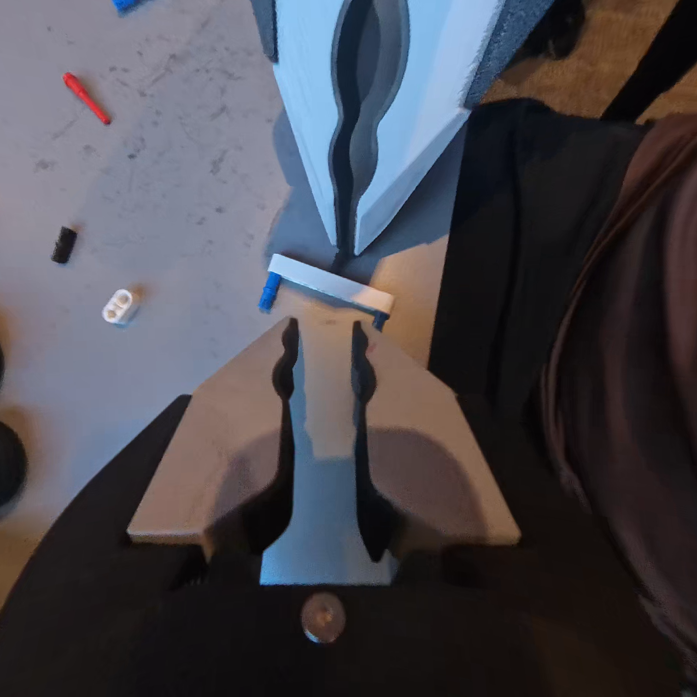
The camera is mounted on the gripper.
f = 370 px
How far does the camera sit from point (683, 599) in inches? 7.6 in.
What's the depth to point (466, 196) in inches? 10.1 in.
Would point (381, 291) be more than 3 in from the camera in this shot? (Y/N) Y.
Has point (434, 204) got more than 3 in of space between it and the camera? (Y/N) Y.
